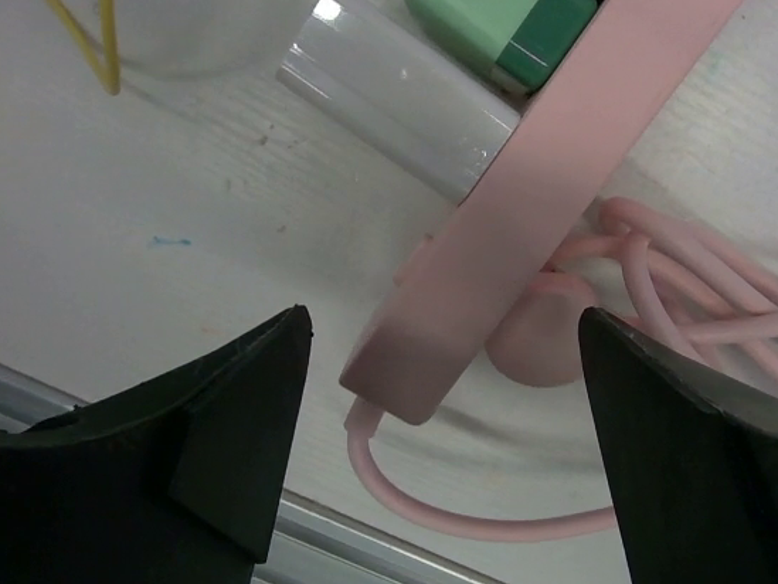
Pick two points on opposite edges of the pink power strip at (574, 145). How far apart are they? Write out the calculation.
Actual size ≈ 2.6 cm
Endpoints: (529, 111), (611, 172)
Apparent size = √((611 - 529)² + (172 - 111)²) = 102 px
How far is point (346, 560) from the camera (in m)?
0.245
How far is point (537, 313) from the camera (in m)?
0.165
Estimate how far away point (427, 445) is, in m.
0.231
